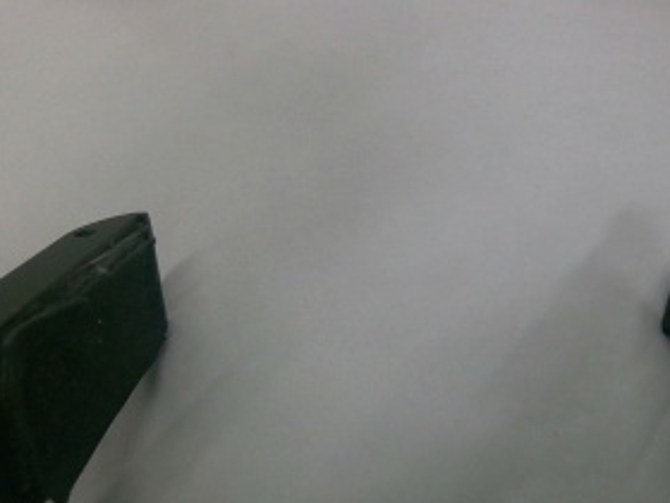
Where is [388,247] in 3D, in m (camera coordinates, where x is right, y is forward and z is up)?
(0.011, 0.105, 0.001)

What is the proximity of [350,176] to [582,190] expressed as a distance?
5.1 centimetres

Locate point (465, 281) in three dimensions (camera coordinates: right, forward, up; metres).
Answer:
(0.026, 0.102, -0.006)

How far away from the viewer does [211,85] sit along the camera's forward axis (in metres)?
0.123

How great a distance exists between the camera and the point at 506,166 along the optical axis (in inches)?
4.41

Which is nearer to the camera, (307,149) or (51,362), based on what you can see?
(51,362)

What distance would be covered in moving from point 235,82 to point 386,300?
2.47 inches

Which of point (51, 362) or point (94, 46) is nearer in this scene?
point (51, 362)

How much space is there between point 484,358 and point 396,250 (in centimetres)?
2.7

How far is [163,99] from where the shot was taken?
0.122 m

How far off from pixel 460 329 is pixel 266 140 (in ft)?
0.192

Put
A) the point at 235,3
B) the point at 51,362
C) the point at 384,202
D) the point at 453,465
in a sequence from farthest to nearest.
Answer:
1. the point at 235,3
2. the point at 384,202
3. the point at 453,465
4. the point at 51,362

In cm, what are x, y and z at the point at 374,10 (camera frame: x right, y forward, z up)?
(1.0, 13.1, 6.1)

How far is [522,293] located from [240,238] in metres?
0.058

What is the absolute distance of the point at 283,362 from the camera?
9.7cm

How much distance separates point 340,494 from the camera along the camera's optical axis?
0.088 m

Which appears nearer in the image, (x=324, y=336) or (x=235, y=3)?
(x=324, y=336)

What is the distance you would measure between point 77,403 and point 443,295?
0.064m

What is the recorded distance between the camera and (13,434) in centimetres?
5.8

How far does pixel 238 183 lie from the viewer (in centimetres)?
11.2

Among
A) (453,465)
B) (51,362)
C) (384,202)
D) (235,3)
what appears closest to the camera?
(51,362)

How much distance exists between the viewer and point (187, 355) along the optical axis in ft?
0.324

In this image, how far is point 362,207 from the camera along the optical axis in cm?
10.9
